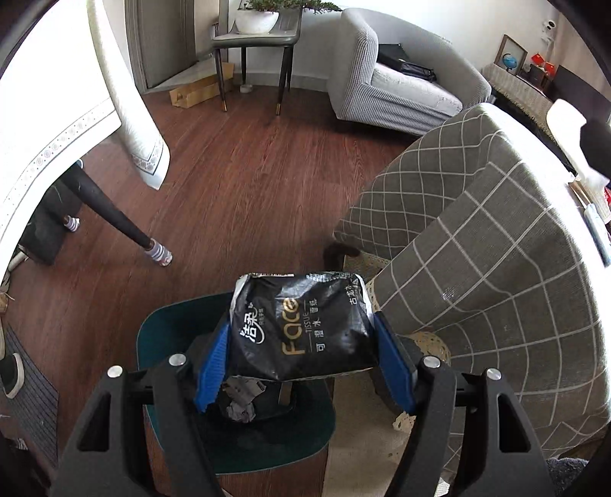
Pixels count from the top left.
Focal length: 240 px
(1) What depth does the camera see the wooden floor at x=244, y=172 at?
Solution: It's 80.1 cm away.
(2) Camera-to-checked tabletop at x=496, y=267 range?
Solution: Estimated at 11.4 cm.
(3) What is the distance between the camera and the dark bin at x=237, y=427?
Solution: Estimated at 38.2 cm.
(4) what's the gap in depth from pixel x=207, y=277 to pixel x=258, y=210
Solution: 13.0 cm more distance.
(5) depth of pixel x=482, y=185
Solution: It's 13.0 cm away.
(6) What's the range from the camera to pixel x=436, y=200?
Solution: 27.9 cm from the camera.
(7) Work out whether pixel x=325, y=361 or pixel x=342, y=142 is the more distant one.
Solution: Pixel x=342, y=142 is further.
